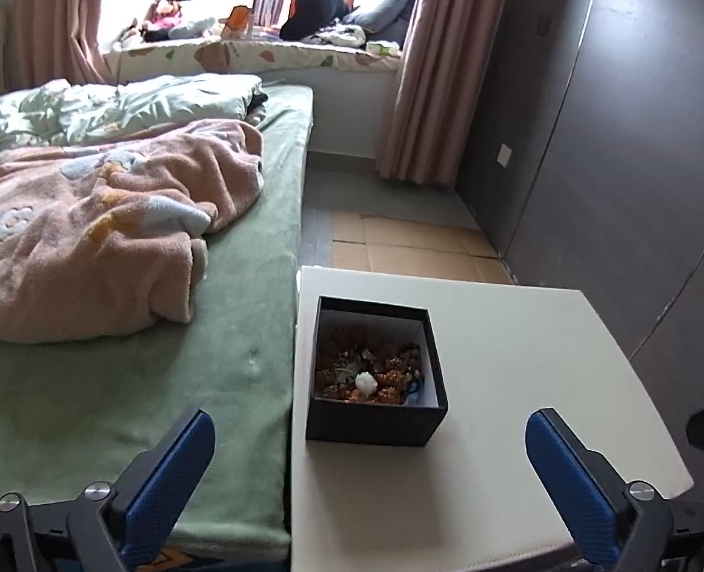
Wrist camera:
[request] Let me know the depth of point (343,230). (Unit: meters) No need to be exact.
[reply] ~1.43 m.
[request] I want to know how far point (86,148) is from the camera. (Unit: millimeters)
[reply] ~635 mm.
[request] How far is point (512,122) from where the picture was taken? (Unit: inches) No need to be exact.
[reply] ~53 in.
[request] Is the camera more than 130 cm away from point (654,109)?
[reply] No.
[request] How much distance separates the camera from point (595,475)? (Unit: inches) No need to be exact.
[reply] ~3 in.
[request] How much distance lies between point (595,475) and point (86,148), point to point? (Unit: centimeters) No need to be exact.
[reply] ~94 cm.
